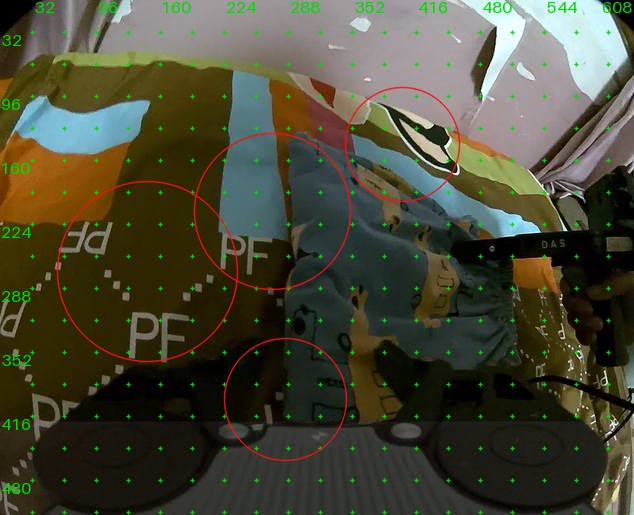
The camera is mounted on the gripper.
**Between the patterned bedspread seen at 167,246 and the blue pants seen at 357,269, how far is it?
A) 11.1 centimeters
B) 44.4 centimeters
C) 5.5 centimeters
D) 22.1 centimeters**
A

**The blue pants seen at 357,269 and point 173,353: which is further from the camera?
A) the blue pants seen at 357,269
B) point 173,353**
A

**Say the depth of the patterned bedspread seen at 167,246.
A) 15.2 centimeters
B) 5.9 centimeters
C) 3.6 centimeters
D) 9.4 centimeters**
A

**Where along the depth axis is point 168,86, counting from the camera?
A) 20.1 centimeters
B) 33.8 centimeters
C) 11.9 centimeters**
A

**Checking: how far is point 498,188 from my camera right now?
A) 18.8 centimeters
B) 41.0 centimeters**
B

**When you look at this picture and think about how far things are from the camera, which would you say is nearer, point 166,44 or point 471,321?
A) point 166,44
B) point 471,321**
B

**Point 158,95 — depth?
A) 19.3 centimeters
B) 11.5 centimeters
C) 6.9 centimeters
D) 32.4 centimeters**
A

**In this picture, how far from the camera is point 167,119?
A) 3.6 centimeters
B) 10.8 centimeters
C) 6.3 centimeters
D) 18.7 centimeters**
D

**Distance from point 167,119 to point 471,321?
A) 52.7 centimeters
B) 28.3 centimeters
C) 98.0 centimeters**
B

